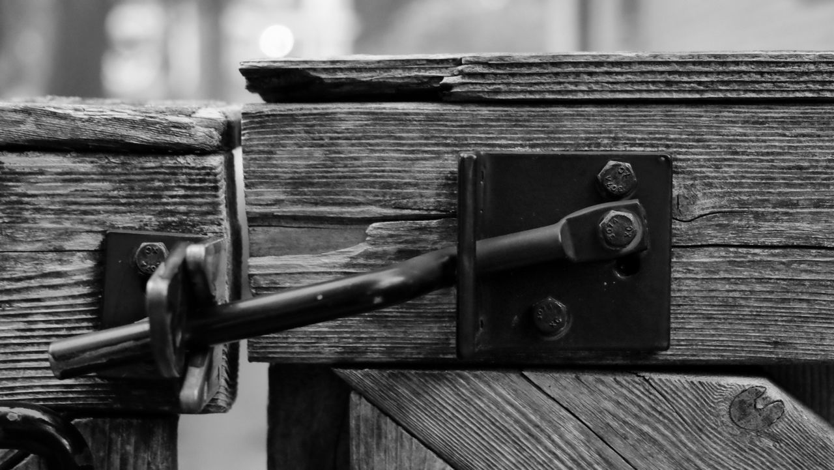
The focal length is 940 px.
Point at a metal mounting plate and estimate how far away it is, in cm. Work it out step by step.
Pixel: (578, 287)
Endpoints: (459, 189), (668, 334)
Apparent size = sqrt((668 - 459)^2 + (334 - 189)^2) = 254 px
True size: about 12.5 cm
Depth = focal length * true size / apparent size = 940 * 12.5 / 254 = 46.3 cm
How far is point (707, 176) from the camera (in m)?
0.47
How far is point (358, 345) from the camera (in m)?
0.48
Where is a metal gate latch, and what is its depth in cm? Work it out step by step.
Pixel: (500, 269)
Endpoints: (49, 348), (666, 235)
Apparent size = sqrt((666 - 49)^2 + (348 - 235)^2) = 627 px
True size: about 30.5 cm
Depth = focal length * true size / apparent size = 940 * 30.5 / 627 = 45.7 cm
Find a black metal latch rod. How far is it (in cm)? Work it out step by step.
Pixel: (337, 291)
Endpoints: (49, 358), (646, 225)
Apparent size = sqrt((646 - 49)^2 + (358 - 225)^2) = 612 px
True size: about 27.4 cm
Depth = focal length * true size / apparent size = 940 * 27.4 / 612 = 42.1 cm
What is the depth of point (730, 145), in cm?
46.6
